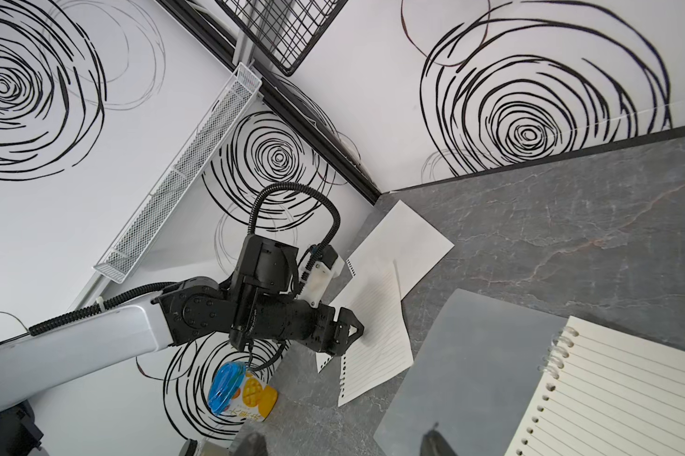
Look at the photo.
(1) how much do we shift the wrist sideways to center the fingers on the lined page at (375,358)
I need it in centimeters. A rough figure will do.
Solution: right by 5cm
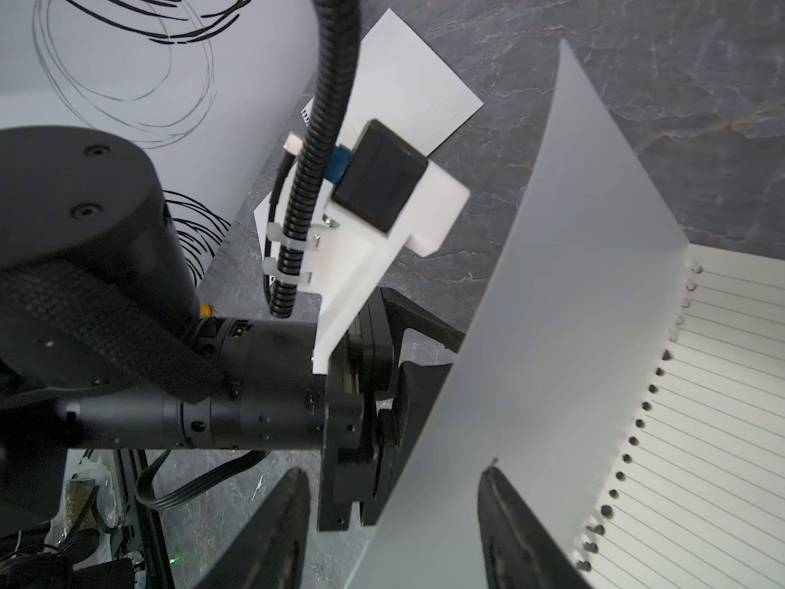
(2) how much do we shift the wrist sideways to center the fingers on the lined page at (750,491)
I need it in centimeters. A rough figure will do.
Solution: right by 17cm
